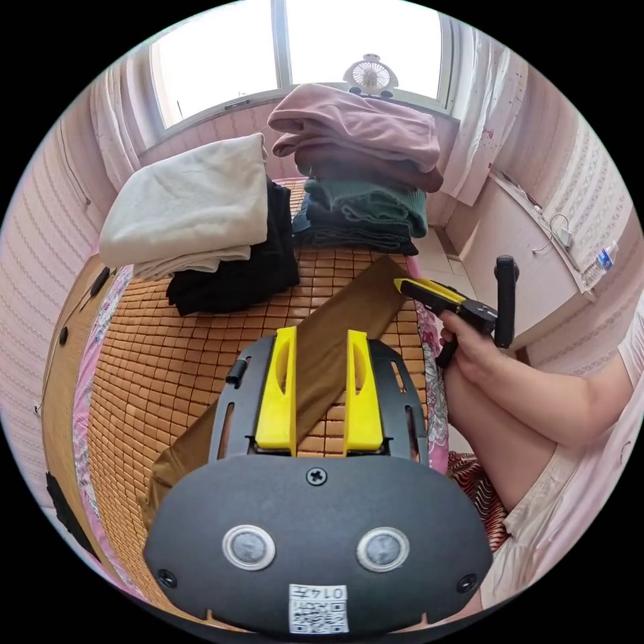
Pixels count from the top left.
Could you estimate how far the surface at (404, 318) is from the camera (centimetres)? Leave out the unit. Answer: 31.7
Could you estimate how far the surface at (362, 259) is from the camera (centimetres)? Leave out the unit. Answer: 38.3
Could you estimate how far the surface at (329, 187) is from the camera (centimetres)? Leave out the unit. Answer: 29.4
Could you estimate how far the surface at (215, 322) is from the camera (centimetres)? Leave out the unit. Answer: 33.4
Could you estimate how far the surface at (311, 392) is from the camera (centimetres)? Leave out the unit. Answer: 26.7
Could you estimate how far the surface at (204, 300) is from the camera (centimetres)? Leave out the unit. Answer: 31.1
